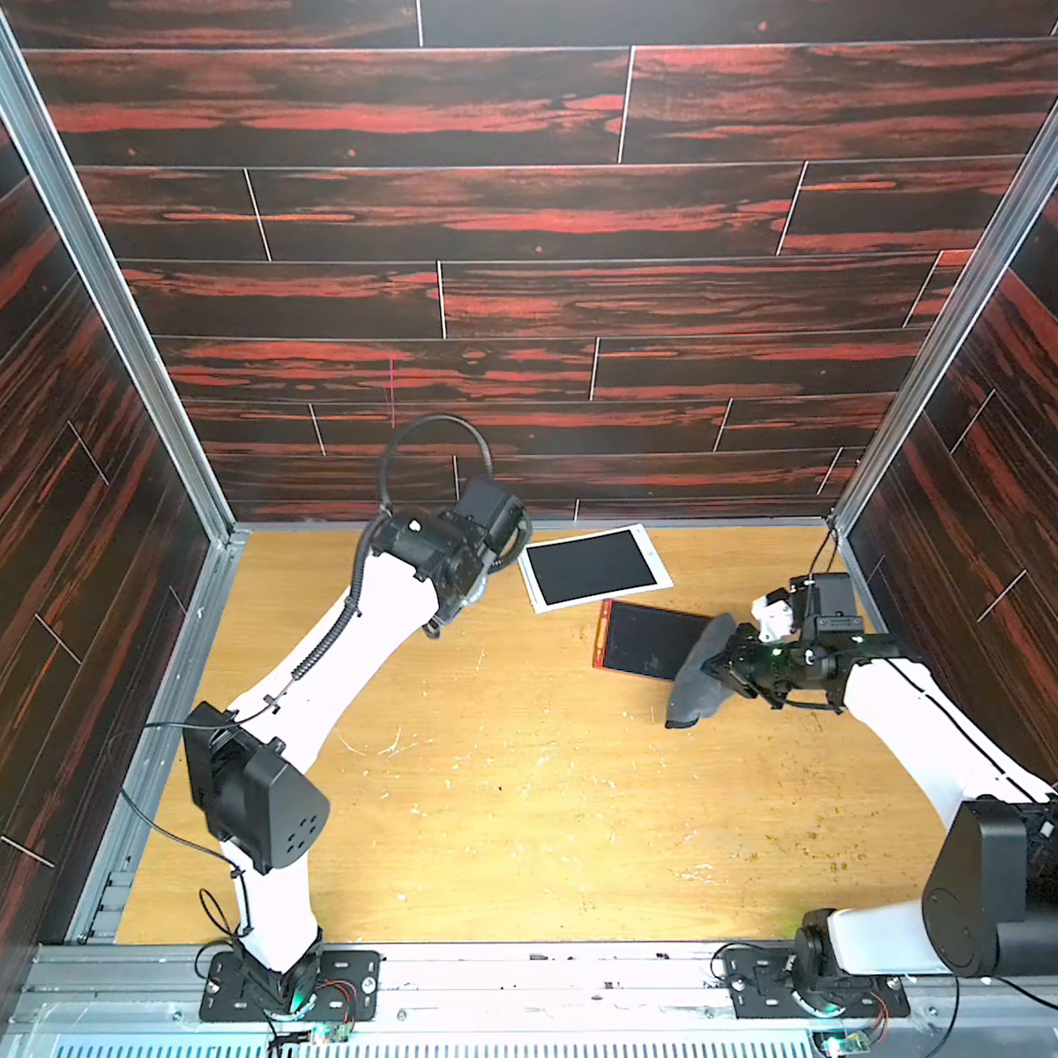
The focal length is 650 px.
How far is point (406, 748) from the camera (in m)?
0.944
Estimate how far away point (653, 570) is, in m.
1.148
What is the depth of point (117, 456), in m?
0.937
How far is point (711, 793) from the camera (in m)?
0.901
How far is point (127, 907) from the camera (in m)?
0.814
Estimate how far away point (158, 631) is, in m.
1.049
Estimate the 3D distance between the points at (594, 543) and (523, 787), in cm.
47.6
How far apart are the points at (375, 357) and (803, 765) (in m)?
0.862
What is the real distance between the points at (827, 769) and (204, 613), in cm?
104.1
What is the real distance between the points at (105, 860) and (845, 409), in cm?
130.9
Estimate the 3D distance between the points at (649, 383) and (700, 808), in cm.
62.4
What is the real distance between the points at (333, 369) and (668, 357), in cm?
50.6
